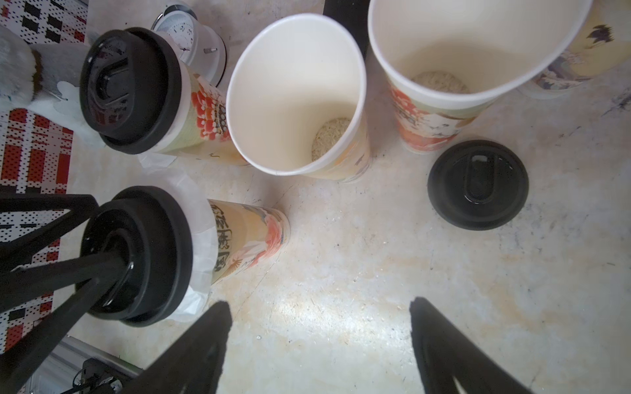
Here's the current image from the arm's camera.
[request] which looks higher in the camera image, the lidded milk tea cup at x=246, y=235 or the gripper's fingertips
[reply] the lidded milk tea cup at x=246, y=235
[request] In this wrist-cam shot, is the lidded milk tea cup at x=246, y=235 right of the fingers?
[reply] no
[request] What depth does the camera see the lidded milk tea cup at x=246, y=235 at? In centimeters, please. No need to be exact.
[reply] 21 cm
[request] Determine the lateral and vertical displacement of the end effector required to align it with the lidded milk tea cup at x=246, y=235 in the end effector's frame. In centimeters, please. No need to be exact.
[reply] 7 cm left / 4 cm down
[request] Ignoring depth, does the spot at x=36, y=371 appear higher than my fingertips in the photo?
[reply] no
